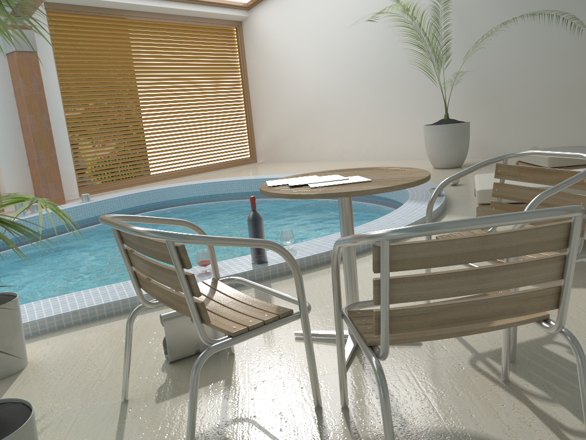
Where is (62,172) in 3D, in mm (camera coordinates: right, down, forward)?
(-3552, -728, 7826)

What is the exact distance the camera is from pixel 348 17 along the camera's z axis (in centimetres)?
912

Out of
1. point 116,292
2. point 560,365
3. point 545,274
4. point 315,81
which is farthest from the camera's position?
point 315,81

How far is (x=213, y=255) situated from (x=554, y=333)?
128cm

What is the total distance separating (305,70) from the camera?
998 cm

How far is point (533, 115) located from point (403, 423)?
704 centimetres

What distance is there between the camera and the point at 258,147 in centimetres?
1125

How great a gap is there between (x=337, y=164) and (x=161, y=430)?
317 inches

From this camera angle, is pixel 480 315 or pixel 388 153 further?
pixel 388 153

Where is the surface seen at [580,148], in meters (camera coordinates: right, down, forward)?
(2.64, -0.66, 4.66)

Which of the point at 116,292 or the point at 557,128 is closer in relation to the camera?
the point at 116,292

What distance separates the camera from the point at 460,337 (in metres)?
2.18

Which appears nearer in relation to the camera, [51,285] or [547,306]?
[547,306]

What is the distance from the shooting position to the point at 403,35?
8523 millimetres

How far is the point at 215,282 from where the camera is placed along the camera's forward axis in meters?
2.06

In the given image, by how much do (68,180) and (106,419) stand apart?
6838 mm

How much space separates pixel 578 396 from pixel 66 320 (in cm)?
240

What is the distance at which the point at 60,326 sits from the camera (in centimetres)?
272

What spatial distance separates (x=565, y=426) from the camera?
1.54 meters

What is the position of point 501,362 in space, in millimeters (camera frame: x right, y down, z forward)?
(795, 546, 1940)

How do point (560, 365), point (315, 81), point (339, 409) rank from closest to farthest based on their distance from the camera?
point (339, 409)
point (560, 365)
point (315, 81)

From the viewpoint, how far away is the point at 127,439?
5.54 feet

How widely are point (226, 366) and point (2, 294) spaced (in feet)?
3.68
